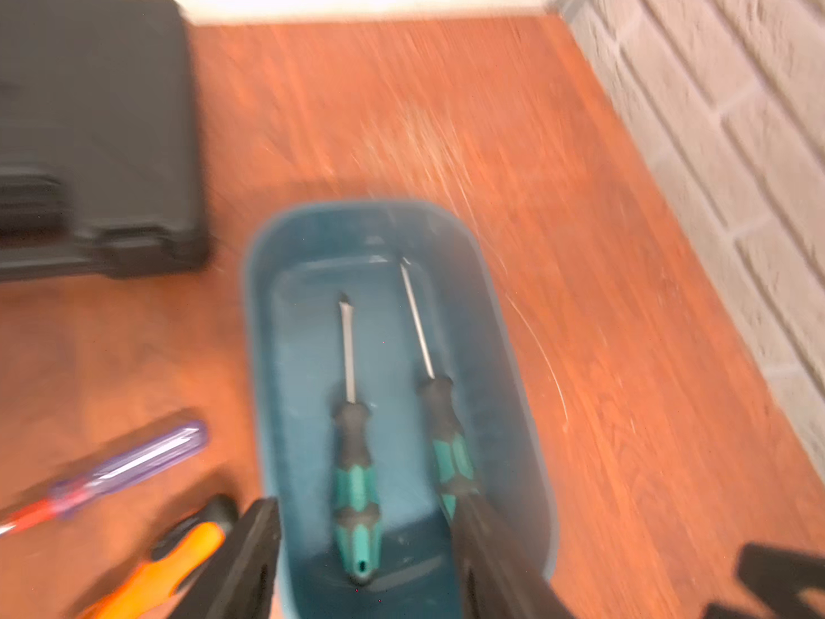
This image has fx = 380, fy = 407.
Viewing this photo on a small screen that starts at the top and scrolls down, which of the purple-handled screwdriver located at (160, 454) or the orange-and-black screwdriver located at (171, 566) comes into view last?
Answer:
The orange-and-black screwdriver.
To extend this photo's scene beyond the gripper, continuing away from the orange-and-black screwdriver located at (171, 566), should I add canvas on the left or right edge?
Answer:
Right.
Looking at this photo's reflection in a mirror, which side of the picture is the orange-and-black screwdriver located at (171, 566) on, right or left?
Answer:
Right.
